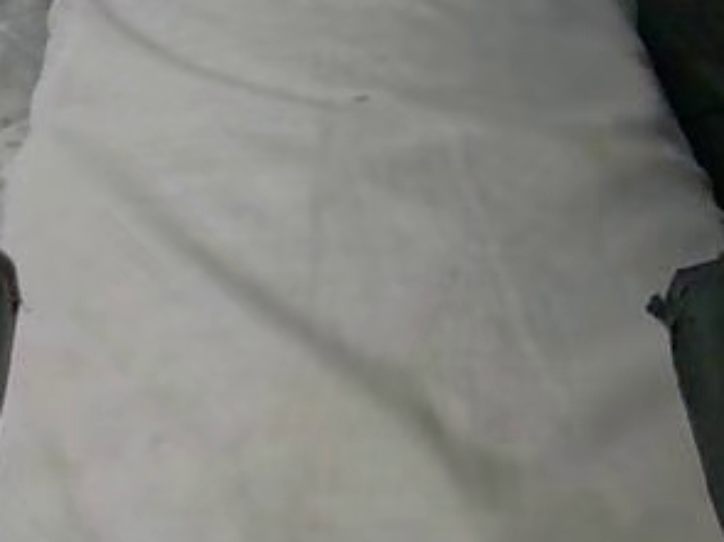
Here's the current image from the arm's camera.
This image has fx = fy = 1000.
Estimate how far from the lens the pillow at column 338, row 395 is. Answer: 296 mm from the camera.
Range to the point at column 496, row 461? Answer: Looks like 285 mm.
the depth at the point at column 607, row 392? Answer: Roughly 307 mm.
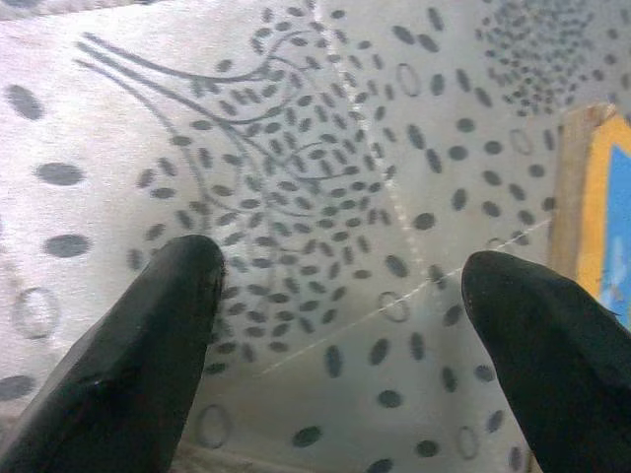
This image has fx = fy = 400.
Estimate how far from the lens the mattress at column 325, row 187 is. Answer: 119 mm from the camera.
Range to the point at column 591, row 324? Answer: Looks like 66 mm.
the depth at the point at column 373, row 291? Answer: Roughly 120 mm.
